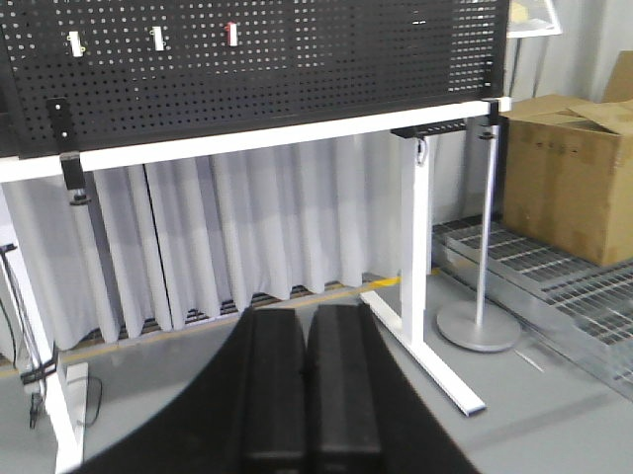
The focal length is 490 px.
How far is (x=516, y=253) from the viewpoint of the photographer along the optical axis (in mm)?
1792

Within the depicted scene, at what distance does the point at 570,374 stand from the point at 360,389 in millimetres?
1657

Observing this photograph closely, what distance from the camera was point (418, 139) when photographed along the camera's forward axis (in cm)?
130.5

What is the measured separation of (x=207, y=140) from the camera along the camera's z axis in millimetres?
902

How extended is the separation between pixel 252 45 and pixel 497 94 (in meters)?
0.576

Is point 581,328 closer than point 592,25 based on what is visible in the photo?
Yes

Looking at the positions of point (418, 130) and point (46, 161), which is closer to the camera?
point (46, 161)

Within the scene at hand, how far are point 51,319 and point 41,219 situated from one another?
0.348m

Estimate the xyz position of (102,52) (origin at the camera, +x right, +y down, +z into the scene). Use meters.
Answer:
(-0.336, -0.269, 0.807)

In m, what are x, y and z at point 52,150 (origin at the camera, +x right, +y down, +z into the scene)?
(-0.430, -0.111, 0.831)

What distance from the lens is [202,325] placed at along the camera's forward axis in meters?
1.784

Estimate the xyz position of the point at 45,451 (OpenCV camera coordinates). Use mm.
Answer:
(-690, 628, 1294)

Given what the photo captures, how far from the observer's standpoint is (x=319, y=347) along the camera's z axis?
97 mm

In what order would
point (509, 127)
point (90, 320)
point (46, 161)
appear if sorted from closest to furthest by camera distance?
point (46, 161)
point (90, 320)
point (509, 127)

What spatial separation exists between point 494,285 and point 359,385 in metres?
1.841

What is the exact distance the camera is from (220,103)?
2.946 ft

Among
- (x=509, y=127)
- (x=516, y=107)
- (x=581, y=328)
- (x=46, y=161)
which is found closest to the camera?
(x=46, y=161)

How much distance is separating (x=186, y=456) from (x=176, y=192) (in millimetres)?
1605

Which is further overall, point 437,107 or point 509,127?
point 509,127

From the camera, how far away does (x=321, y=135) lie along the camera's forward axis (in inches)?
38.08

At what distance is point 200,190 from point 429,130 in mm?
868

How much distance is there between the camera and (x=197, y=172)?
5.270 ft

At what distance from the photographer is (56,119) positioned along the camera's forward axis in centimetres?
81.4
